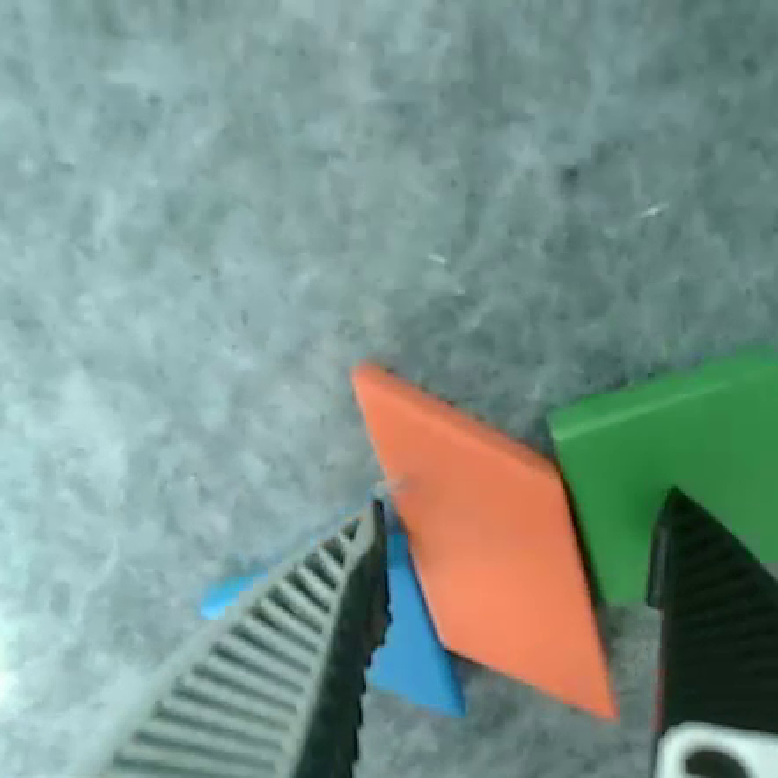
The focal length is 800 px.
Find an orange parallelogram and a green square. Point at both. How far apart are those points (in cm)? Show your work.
Orange parallelogram: pixel (479, 530), depth ≈ 10.6 cm
Green square: pixel (690, 449), depth ≈ 10.4 cm
Difference in the image plane ≈ 2.9 cm
Depth difference = 10.6 − 10.4 = 0.2 cm
Total distance = √(difference in the image plane² + depth difference²) = √(2.9² + 0.2²) = 2.9 cm
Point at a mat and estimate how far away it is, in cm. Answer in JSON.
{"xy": [182, 212], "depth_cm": 9.7}
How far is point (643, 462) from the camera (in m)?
0.104
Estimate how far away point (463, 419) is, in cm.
10.5
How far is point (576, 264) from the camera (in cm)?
9.9
